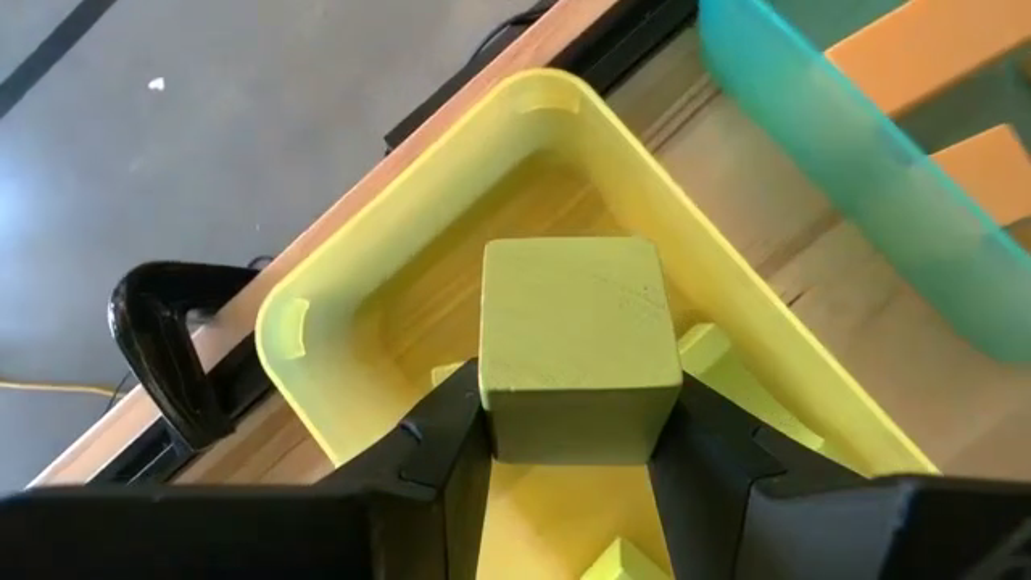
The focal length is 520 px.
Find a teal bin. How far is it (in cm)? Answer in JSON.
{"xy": [960, 260], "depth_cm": 14.9}
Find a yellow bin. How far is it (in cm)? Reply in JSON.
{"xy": [538, 169], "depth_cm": 20.5}
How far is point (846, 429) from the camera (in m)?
0.153
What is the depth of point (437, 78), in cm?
110.8
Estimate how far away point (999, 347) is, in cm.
17.2
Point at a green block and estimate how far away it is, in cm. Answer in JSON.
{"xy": [577, 339], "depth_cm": 8.7}
